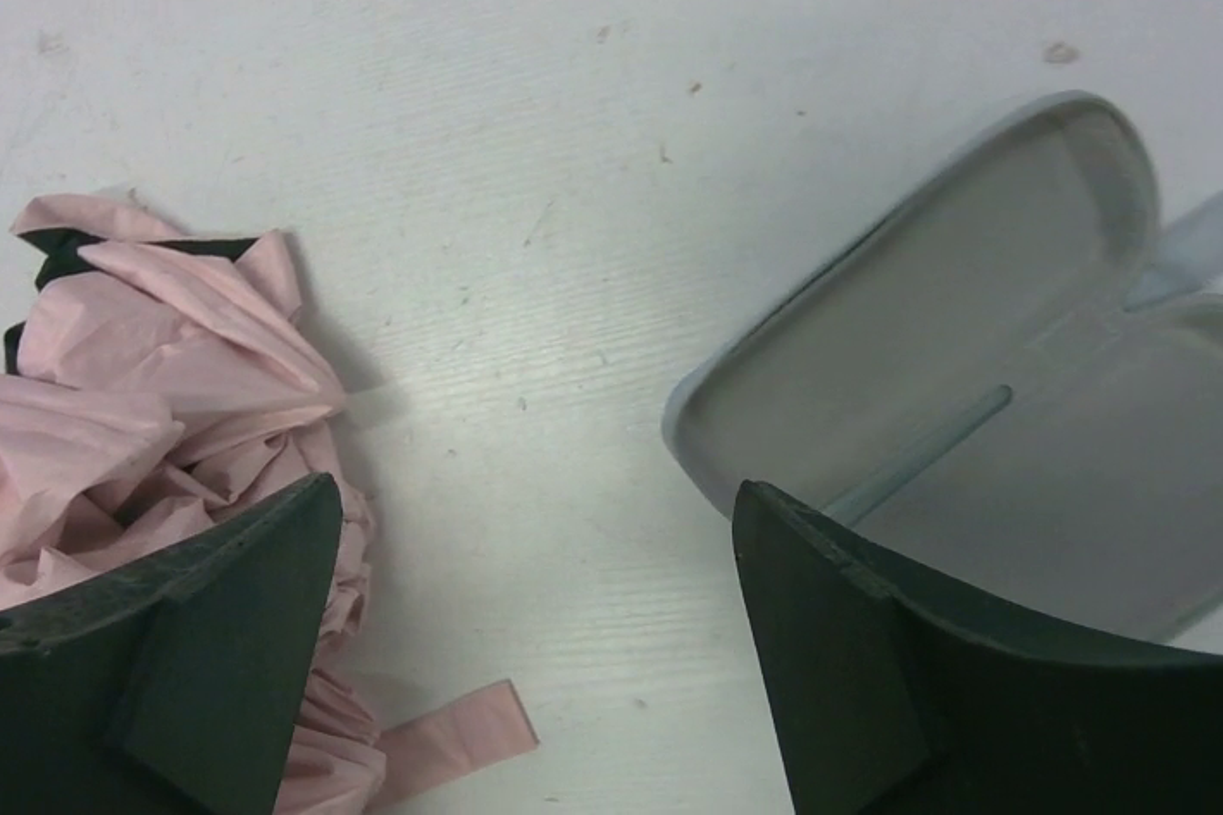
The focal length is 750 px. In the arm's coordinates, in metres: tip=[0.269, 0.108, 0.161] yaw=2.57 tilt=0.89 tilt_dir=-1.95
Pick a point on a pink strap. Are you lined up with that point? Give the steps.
Pink strap: pixel (476, 733)
Going straight down, the gripper lands at: (632, 445)
Gap right in the picture ≈ -0.067 m
Gap up in the picture ≈ -0.124 m
Picture right, in the arm's axes = (cos(yaw), sin(yaw)) = (cos(2.57), sin(2.57)) = (-0.841, 0.541)
Picture up, in the arm's axes = (-sin(yaw), cos(yaw)) = (-0.541, -0.841)
Move = gap right * picture right + gap up * picture up = -0.067 * (-0.841, 0.541) + (-0.124) * (-0.541, -0.841) = (0.123, 0.068) m
New position = tip + move = (0.269, 0.108) + (0.123, 0.068) = (0.392, 0.176) m
Length of the move = sqrt(0.123^2 + 0.068^2) = 0.141 m
Lined up (within 0.02 m)? 0.141 >= 0.02, so no
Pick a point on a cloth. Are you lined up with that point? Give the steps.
Cloth: pixel (14, 479)
Going straight down, the gripper lands at: (632, 445)
Gap right in the picture ≈ -0.173 m
Gap up in the picture ≈ -0.006 m
Picture right, in the arm's axes = (cos(yaw), sin(yaw)) = (cos(2.57), sin(2.57)) = (-0.841, 0.541)
Picture up, in the arm's axes = (-sin(yaw), cos(yaw)) = (-0.541, -0.841)
Move = gap right * picture right + gap up * picture up = -0.173 * (-0.841, 0.541) + (-0.006) * (-0.541, -0.841) = (0.149, -0.089) m
New position = tip + move = (0.269, 0.108) + (0.149, -0.089) = (0.418, 0.019) m
Length of the move = sqrt(0.149^2 + (-0.089)^2) = 0.174 m
Lined up (within 0.02 m)? 0.174 >= 0.02, so no
